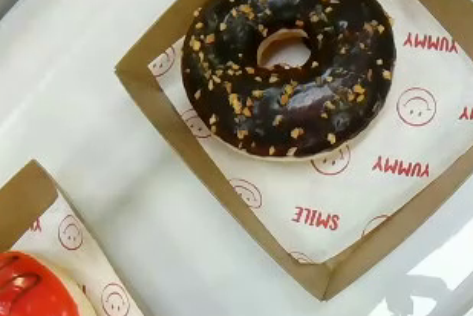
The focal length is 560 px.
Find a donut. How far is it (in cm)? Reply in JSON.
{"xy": [282, 111], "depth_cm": 21.7}
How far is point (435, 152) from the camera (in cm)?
23.5
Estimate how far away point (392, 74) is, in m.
0.244
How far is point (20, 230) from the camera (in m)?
0.265
